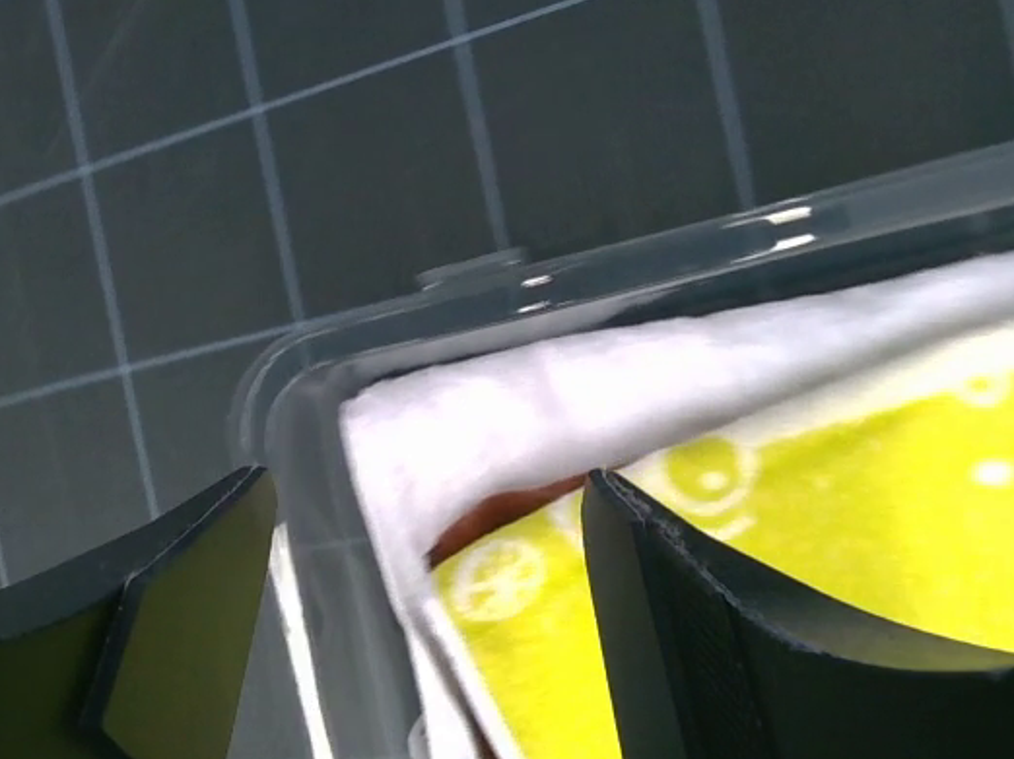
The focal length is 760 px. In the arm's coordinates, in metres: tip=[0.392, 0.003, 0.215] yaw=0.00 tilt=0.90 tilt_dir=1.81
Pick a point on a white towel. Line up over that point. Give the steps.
White towel: at (445, 437)
Spot straight below the gripper: (546, 440)
Gap right in the picture ≈ -0.039 m
Gap up in the picture ≈ 0.001 m
Picture right, in the arm's axes = (cos(yaw), sin(yaw)) = (cos(0.00), sin(0.00)) = (1.000, 0.000)
Picture up, in the arm's axes = (-sin(yaw), cos(yaw)) = (0.000, 1.000)
Move = gap right × picture right + gap up × picture up = -0.039 × (1.000, 0.000) + 0.001 × (0.000, 1.000) = (-0.039, 0.001) m
Goal = tip + move = (0.392, 0.003) + (-0.039, 0.001) = (0.353, 0.004) m
Distance to move = √((-0.039)² + 0.001²) = 0.039 m
Lined up before moving (within 0.02 m)? 0.039 ≥ 0.02, so no
